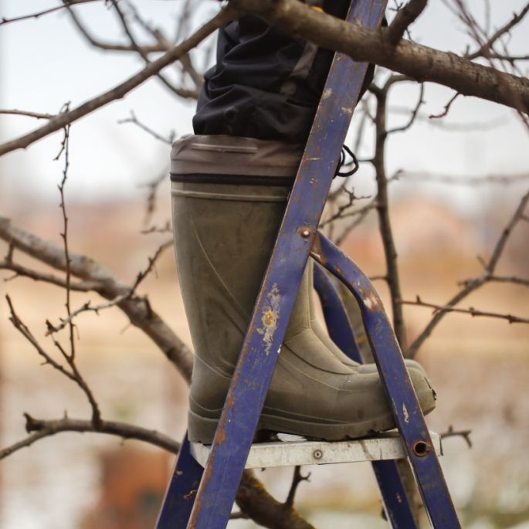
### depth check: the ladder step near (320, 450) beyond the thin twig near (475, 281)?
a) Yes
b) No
b

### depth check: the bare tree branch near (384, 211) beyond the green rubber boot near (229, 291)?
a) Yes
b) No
a

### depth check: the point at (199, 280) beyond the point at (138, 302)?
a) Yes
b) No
b

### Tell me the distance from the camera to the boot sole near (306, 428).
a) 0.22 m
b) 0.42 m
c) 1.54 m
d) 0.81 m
c

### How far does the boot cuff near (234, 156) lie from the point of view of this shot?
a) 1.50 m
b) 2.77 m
a

